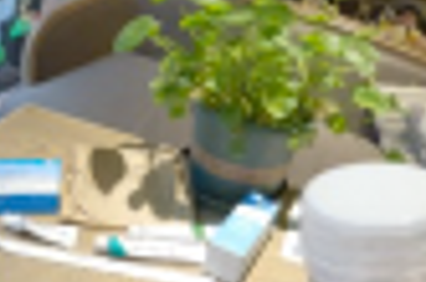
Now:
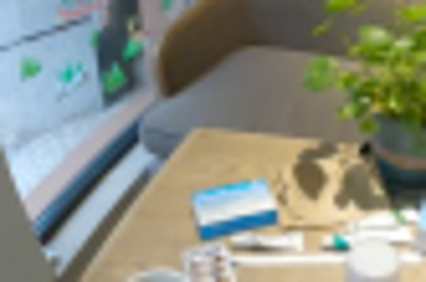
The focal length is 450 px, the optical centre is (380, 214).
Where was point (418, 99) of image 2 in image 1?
[244, 89]
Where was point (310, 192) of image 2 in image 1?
[103, 183]
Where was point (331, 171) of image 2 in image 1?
[133, 164]
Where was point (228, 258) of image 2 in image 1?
out of view
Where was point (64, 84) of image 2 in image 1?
out of view
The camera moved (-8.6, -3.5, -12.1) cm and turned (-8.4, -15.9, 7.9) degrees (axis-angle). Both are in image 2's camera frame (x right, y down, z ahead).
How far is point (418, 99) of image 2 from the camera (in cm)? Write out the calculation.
Same point in image 1: (244, 89)
Lens distortion: too large to triangulate
Estimated depth ≈ 55.0 cm
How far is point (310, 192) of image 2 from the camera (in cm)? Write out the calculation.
Same point in image 1: (103, 183)
Lens distortion: too large to triangulate
Estimated depth ≈ 59.1 cm
